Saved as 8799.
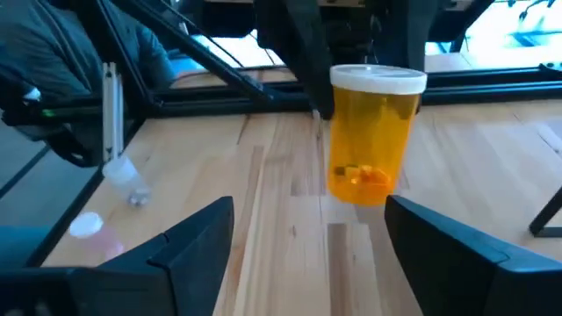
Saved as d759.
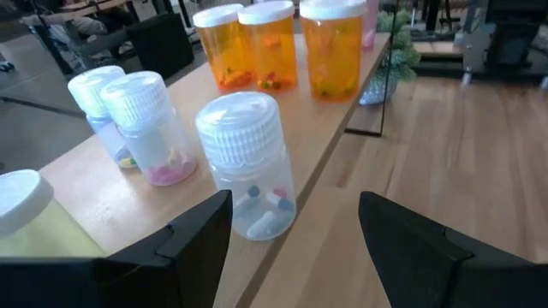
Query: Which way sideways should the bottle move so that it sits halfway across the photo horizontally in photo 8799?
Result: right
